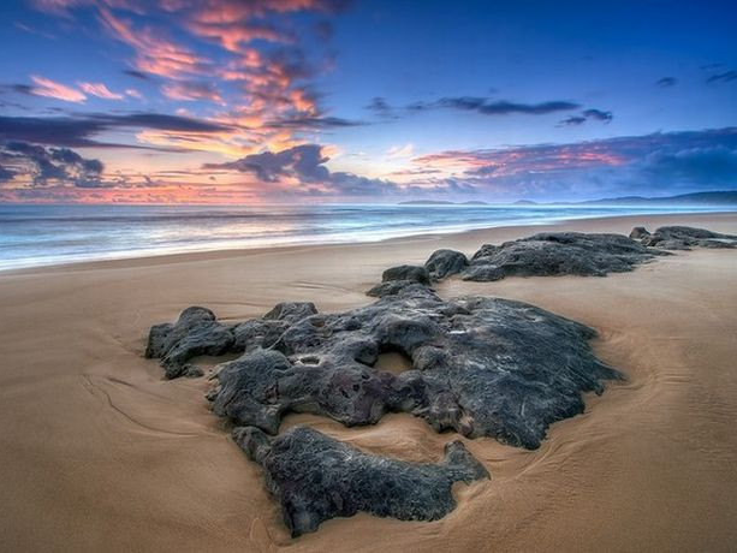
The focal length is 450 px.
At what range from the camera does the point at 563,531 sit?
2.35 metres

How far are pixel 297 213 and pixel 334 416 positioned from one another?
57010 millimetres

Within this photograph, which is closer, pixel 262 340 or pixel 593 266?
pixel 262 340

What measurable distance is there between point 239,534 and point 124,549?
0.60 m

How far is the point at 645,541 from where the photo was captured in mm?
2275

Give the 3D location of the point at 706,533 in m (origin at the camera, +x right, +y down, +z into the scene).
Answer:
(1.75, 1.33, 2.31)

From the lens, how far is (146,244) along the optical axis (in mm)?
20452

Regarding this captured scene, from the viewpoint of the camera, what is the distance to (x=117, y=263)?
13.0 meters

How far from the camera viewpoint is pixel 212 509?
104 inches

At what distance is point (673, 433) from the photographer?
313cm

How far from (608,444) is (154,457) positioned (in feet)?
10.4

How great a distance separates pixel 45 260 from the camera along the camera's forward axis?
14577mm

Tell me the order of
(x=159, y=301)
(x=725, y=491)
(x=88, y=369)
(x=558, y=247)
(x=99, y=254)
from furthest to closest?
(x=99, y=254) → (x=558, y=247) → (x=159, y=301) → (x=88, y=369) → (x=725, y=491)

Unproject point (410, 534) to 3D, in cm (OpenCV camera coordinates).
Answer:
(22, 136, 236)

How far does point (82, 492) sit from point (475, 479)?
2448mm

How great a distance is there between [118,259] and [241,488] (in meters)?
13.8

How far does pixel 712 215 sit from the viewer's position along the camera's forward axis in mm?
34808

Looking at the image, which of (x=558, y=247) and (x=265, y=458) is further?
(x=558, y=247)

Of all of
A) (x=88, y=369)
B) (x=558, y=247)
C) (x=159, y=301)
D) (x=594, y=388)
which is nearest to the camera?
(x=594, y=388)

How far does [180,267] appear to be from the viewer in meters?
11.3

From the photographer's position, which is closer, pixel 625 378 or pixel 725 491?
pixel 725 491

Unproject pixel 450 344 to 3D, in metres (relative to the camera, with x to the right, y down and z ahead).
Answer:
(0.74, 0.62, 4.06)

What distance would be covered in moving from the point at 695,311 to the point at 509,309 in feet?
9.05
